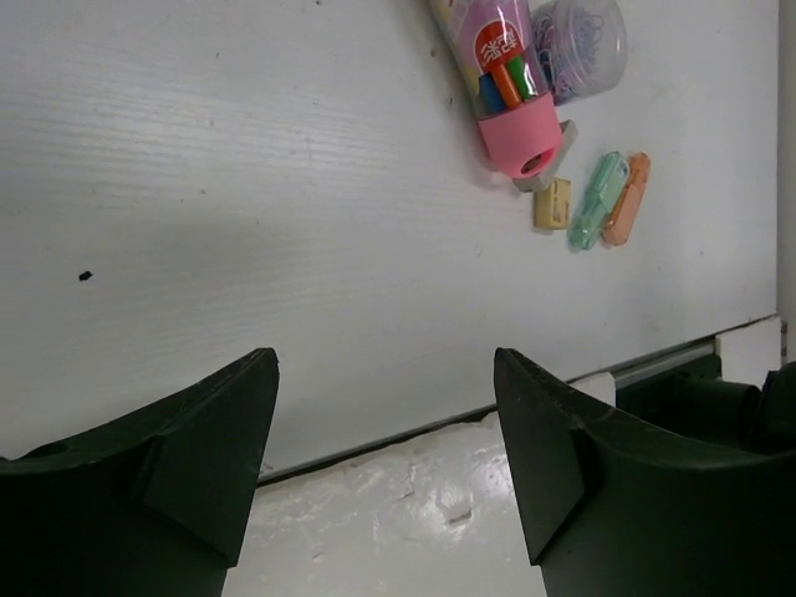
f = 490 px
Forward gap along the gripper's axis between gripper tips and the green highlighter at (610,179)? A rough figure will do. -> About 21 cm
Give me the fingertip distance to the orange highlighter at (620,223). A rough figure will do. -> About 29 cm
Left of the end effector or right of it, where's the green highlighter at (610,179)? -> Right
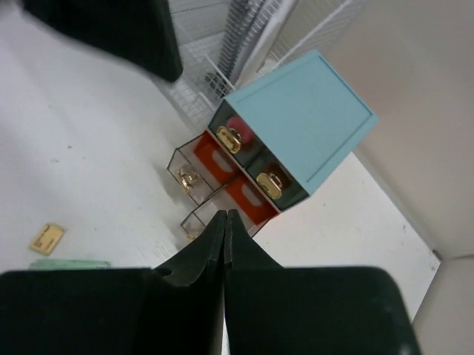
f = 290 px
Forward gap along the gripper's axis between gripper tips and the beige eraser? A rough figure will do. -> About 9 cm
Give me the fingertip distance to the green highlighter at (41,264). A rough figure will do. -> About 30 cm
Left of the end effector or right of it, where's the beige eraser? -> Left
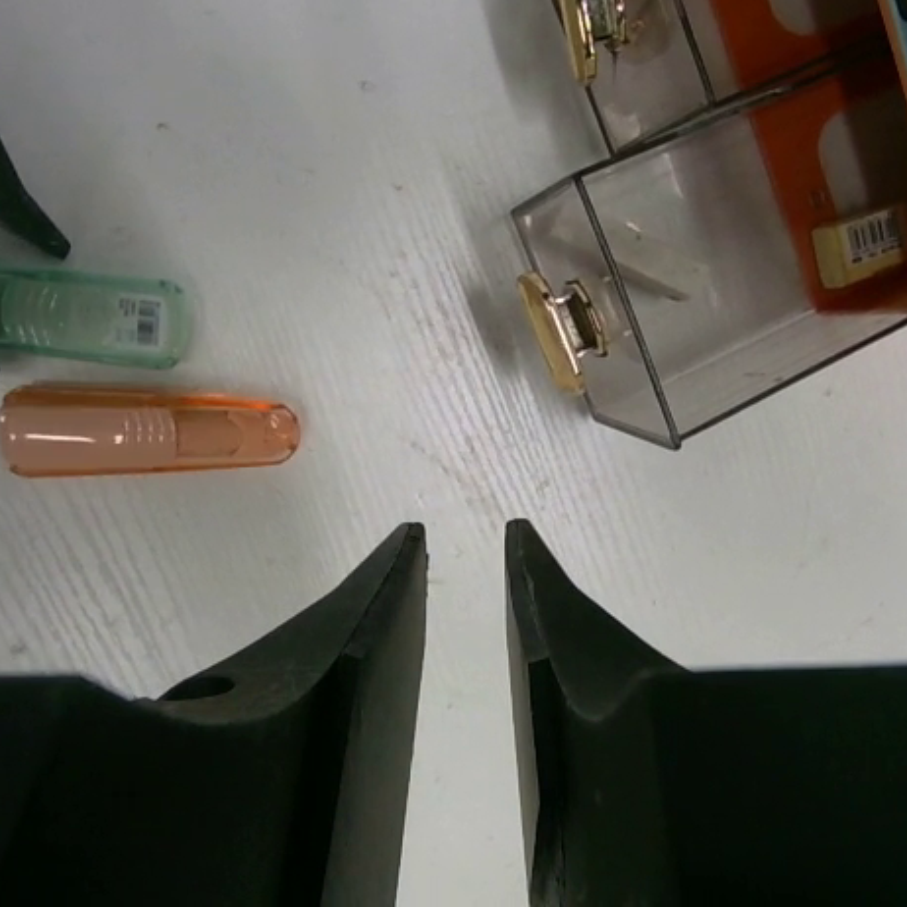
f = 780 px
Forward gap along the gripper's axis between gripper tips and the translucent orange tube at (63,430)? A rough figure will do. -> About 7 cm
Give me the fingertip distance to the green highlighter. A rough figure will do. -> About 15 cm
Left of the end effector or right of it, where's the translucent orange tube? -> Left
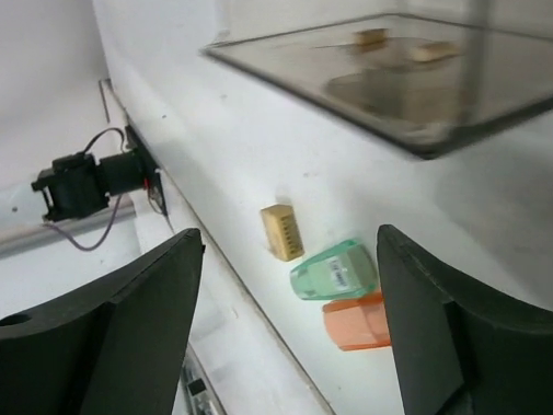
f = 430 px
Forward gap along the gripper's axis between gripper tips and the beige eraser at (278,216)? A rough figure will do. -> About 7 cm
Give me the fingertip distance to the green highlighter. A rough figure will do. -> About 6 cm
